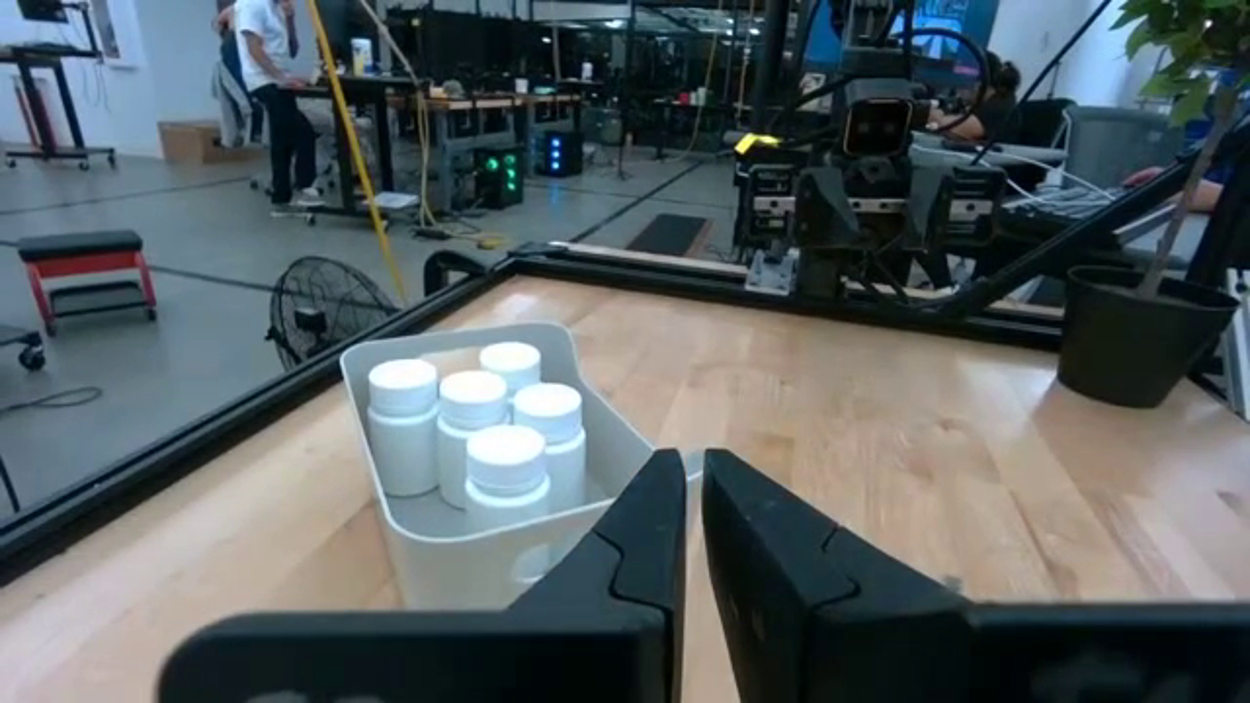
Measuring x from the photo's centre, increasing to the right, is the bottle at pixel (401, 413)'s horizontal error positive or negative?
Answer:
Negative.
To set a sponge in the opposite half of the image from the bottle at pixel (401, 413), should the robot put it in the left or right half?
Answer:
Right.
